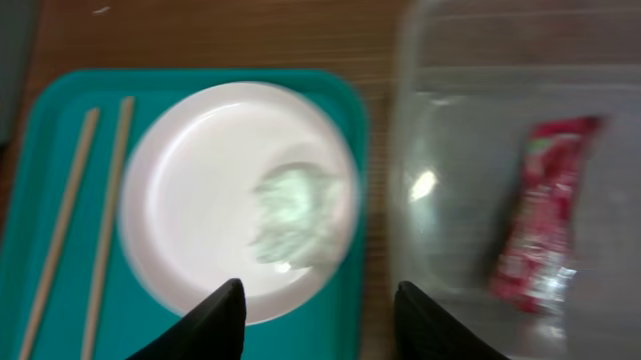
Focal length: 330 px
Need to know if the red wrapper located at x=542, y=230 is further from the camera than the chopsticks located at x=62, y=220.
No.

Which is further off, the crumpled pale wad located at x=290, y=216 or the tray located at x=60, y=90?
The tray.

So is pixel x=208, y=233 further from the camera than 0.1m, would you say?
Yes.

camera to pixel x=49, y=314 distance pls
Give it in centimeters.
About 27.5cm.

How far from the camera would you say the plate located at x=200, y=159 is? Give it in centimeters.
About 27.1cm.

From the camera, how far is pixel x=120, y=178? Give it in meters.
About 0.283m.

